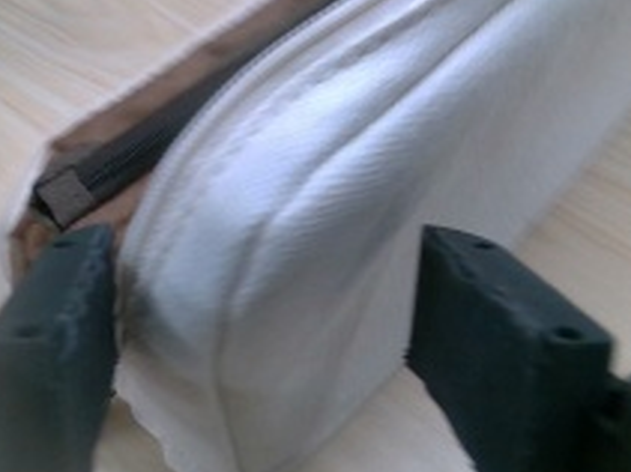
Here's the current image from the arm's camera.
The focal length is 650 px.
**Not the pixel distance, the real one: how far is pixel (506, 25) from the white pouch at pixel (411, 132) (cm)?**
3.5

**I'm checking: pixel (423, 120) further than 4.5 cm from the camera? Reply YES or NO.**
YES.

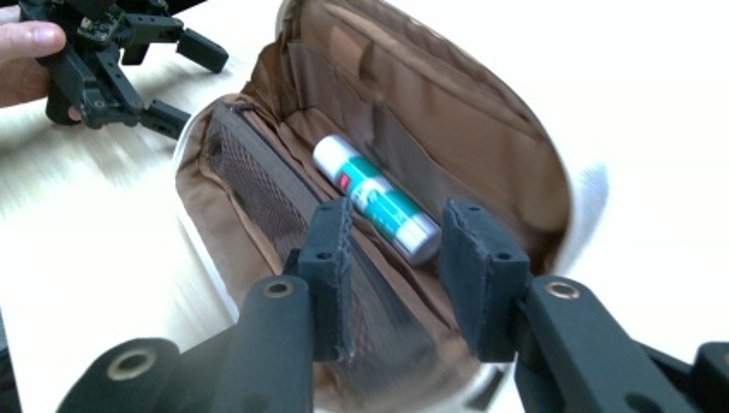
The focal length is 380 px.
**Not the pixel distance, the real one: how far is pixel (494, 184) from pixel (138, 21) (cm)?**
29.3

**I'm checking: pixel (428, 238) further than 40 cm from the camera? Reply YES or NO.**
NO.

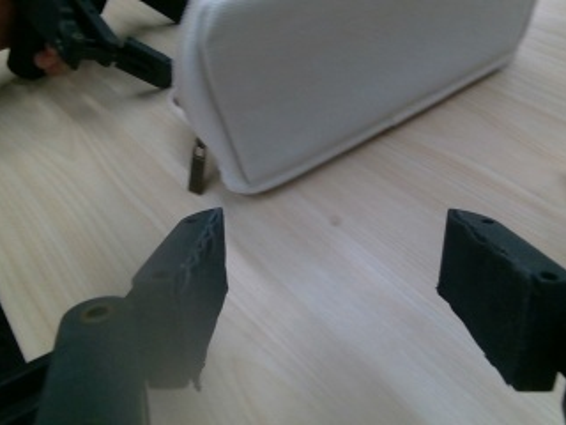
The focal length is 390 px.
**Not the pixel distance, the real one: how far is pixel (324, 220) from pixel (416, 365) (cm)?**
8.2

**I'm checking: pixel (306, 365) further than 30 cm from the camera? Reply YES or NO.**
NO.

